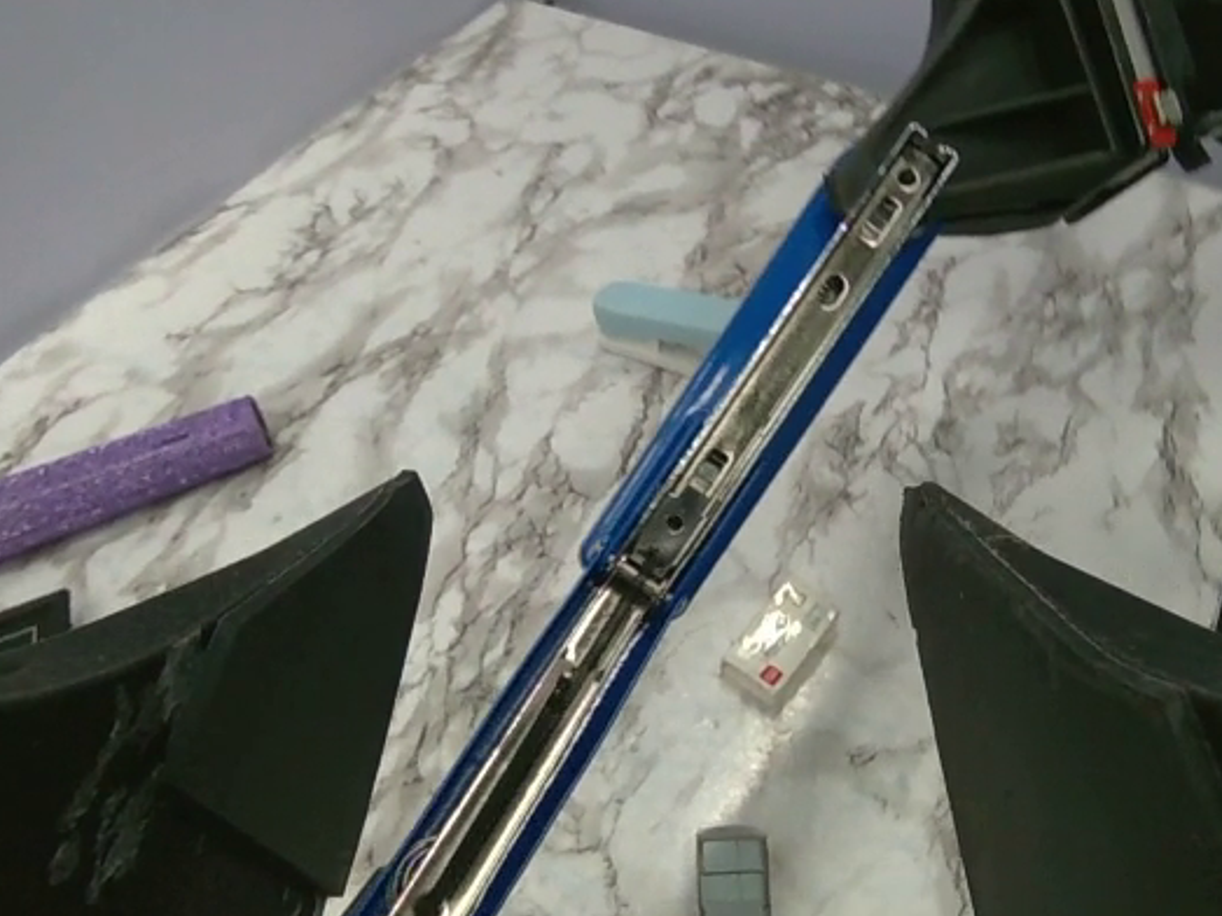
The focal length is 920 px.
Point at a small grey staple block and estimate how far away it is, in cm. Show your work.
Location: (734, 886)
Edges: (696, 886), (769, 882)
Span in the image = sqrt((769 - 696)^2 + (886 - 882)^2) = 73 px
True span: about 3.0 cm
Depth = focal length * true span / span in the image = 920 * 3.0 / 73 = 37.8 cm
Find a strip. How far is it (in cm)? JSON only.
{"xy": [765, 382], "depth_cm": 22.7}
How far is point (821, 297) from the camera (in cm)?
23.4
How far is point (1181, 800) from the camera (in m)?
0.063
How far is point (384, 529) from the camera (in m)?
0.131
